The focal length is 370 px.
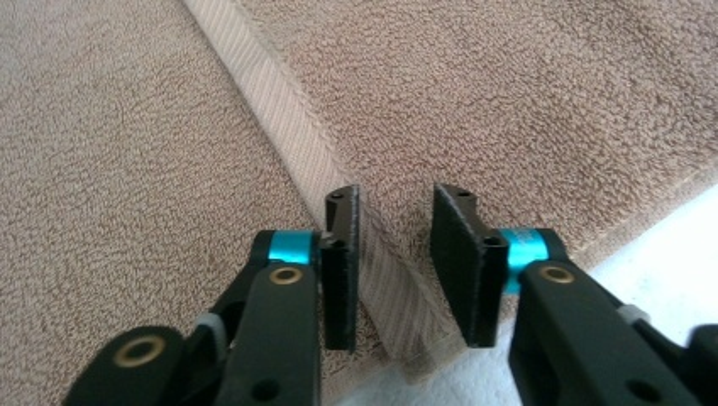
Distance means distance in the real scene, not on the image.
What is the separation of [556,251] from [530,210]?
3.6 cm

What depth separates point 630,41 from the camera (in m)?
0.131

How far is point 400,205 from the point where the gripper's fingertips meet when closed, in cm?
0.9

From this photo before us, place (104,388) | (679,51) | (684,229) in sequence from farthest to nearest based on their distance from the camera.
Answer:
(679,51), (684,229), (104,388)

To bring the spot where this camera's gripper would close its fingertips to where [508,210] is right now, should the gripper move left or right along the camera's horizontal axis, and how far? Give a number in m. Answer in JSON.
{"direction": "right", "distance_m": 0.036}

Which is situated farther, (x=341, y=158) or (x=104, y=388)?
(x=341, y=158)

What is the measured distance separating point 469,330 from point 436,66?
100mm

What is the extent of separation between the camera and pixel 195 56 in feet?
0.526

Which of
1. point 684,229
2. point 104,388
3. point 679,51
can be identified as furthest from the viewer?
point 679,51

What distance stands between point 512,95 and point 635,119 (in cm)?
3.8

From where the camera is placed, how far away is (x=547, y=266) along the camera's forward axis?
0.071 meters

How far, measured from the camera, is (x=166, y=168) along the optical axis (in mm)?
136

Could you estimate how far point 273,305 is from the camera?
0.062 metres

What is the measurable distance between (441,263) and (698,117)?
0.096 metres

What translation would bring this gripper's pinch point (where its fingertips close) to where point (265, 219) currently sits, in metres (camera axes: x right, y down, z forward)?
(-0.040, -0.001, 0.009)

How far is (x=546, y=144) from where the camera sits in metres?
0.119

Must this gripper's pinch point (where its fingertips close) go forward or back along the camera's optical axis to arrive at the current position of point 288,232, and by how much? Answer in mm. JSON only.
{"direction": "back", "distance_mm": 29}

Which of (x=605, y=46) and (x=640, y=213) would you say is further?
(x=605, y=46)

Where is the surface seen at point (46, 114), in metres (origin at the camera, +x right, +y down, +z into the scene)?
(-0.134, -0.038, 0.157)

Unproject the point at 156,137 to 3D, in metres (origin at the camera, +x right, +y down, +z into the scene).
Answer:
(-0.079, -0.025, 0.143)

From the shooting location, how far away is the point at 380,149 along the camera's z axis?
0.128 m

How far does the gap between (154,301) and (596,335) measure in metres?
0.115

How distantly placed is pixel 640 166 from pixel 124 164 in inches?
6.95

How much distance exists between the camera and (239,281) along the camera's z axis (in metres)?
0.073

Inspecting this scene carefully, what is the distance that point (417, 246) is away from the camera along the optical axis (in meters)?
0.111

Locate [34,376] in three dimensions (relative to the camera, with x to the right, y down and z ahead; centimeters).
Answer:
(-9.5, 5.1, 10.8)

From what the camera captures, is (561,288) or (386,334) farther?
(386,334)
